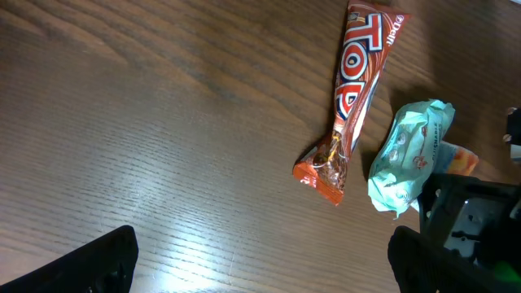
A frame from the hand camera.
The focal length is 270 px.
Prompt: How far would the fingers have to move in a straight line to touch the teal packet?
Options: 28.4 cm | 19.8 cm | 58.3 cm | 40.7 cm
Response: 19.8 cm

Prompt: distance from fingertips to the snack bag seen at column 375, row 23?
Options: 20.3 cm | 9.6 cm
Response: 20.3 cm

